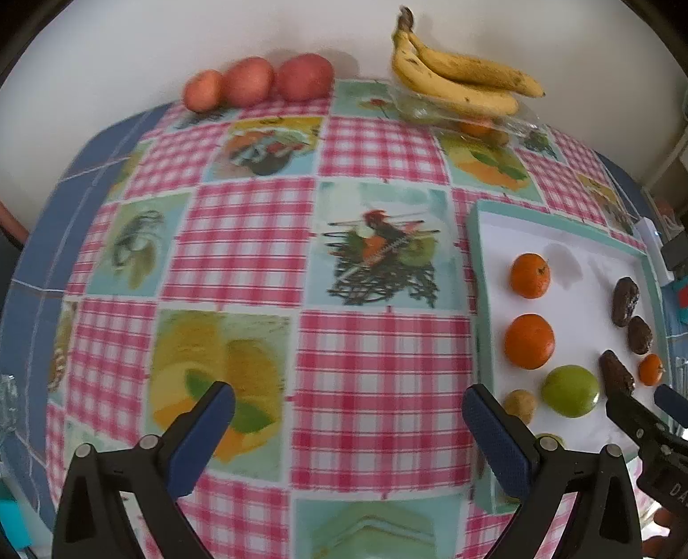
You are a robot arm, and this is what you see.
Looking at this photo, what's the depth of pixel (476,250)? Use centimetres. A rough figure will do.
I'd say 18 centimetres.

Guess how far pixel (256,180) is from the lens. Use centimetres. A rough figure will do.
24 centimetres or so.

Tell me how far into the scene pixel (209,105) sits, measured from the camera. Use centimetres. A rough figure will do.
Somewhere near 31 centimetres.

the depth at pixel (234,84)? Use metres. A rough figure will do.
Approximately 0.28 metres.

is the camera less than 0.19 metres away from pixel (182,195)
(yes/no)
No.

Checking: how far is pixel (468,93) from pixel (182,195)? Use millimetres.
Around 320 millimetres, point to point.

